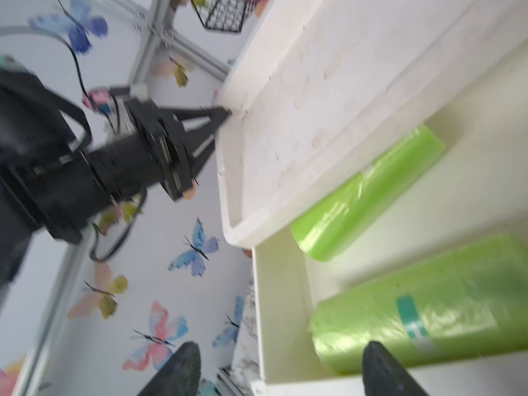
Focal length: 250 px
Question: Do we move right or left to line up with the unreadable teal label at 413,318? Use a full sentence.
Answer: To grasp the unreadable teal label at 413,318, the jaws have to slide right.

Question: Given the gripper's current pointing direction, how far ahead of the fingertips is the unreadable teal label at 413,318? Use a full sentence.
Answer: The along-axis distance from the fingertips to the unreadable teal label at 413,318 works out to 3.6 centimetres.

